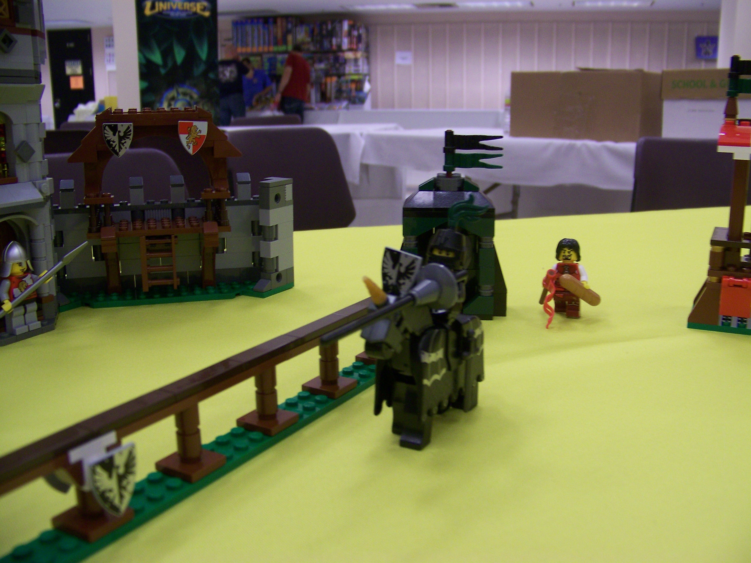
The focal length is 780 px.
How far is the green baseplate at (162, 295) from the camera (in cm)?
46.4
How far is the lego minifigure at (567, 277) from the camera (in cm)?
42.8
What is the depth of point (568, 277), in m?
0.416
